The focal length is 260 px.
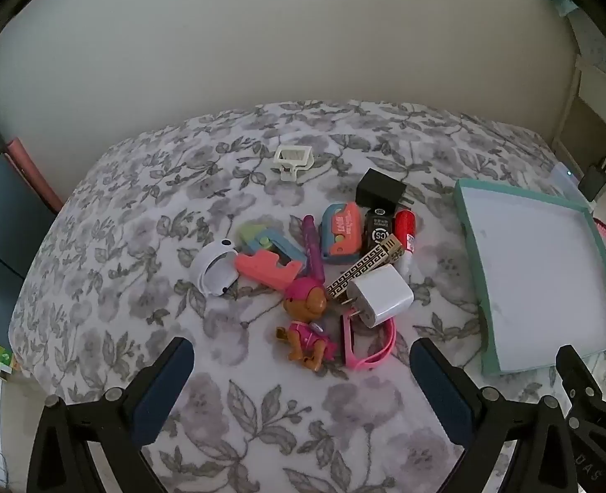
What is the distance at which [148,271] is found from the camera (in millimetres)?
296

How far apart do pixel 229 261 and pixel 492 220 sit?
32.7cm

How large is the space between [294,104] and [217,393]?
536mm

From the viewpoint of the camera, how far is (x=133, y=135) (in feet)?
2.071

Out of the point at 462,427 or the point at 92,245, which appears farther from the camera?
the point at 92,245

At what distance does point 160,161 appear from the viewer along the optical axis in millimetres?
463

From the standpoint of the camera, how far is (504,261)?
0.750 feet

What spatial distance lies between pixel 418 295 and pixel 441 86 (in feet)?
1.601

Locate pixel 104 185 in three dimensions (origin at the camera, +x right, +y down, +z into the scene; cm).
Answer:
(-48.6, -16.2, 47.8)

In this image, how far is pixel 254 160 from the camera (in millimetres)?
379

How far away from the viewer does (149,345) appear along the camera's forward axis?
0.236 meters

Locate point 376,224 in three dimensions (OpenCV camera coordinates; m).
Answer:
(0.075, -0.023, 0.252)

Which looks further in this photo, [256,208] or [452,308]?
[256,208]

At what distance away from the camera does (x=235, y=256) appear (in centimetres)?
27.2

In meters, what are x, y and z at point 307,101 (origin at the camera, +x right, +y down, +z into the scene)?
(0.010, -0.316, 0.493)

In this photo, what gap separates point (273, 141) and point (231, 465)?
44.8 cm

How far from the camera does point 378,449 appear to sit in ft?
0.509

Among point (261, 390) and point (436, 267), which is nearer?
point (261, 390)

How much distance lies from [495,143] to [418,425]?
484 mm

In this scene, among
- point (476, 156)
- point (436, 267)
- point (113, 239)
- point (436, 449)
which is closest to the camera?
point (436, 449)

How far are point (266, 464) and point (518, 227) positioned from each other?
1.292 ft

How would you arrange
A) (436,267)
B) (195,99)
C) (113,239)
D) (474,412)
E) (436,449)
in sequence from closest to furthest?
(474,412) < (436,449) < (436,267) < (113,239) < (195,99)

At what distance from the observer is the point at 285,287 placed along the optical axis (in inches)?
9.40
